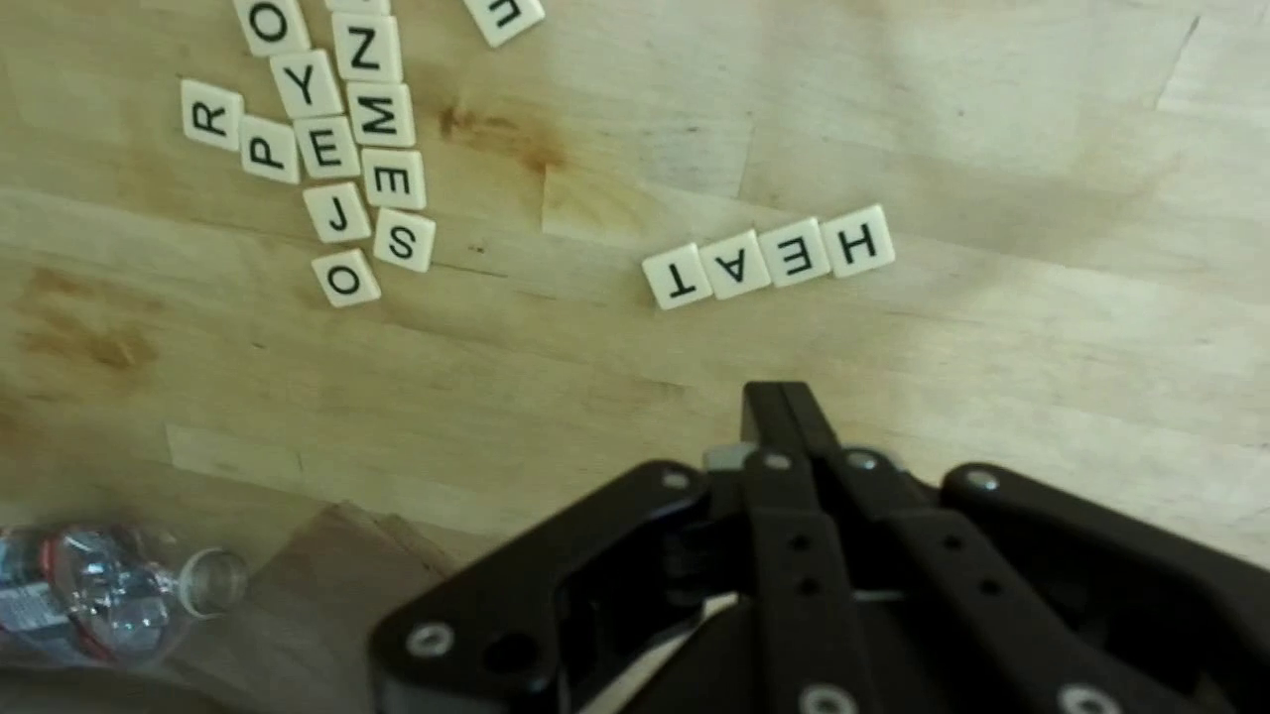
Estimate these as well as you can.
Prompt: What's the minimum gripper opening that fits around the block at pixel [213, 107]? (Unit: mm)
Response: Just about 19 millimeters.

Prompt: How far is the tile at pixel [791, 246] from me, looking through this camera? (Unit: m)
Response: It's 0.229 meters away.

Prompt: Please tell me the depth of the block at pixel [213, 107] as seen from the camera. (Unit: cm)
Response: It's about 23.1 centimeters away.

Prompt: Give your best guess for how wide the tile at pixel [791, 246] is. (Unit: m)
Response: Probably around 0.019 meters.

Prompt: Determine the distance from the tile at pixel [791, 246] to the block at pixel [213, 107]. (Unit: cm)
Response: My estimate is 18.8 centimeters.

